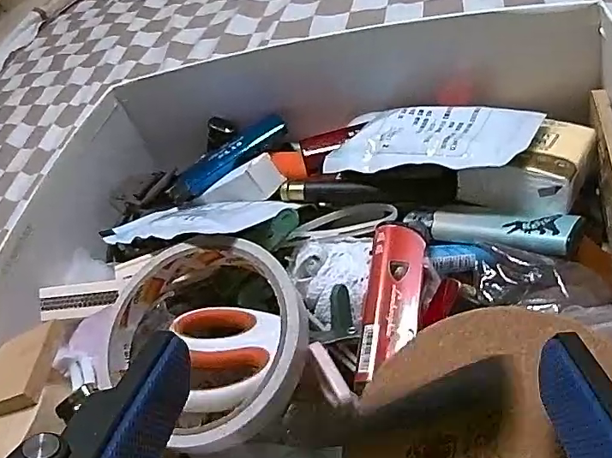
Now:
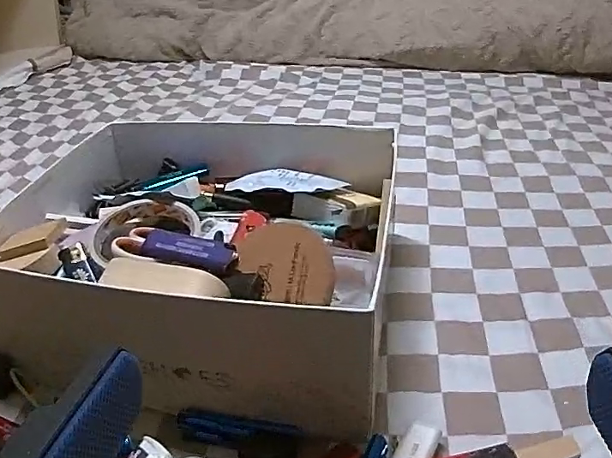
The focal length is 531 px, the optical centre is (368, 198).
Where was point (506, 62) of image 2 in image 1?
out of view
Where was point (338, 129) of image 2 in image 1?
[499, 17]
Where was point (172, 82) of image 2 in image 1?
out of view
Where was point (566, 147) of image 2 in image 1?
out of view
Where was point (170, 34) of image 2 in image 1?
out of view
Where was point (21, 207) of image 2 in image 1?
out of view
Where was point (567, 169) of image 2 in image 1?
out of view
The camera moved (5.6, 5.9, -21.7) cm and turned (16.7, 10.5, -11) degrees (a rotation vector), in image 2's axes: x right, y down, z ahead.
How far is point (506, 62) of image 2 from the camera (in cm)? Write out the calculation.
In image 1: out of view, so can't triangulate
Depth by eye ~ 101.0 cm
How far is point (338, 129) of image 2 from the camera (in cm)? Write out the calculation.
In image 1: (499, 17)
Lens distortion: too large to triangulate
Depth by eye ~ 49.7 cm
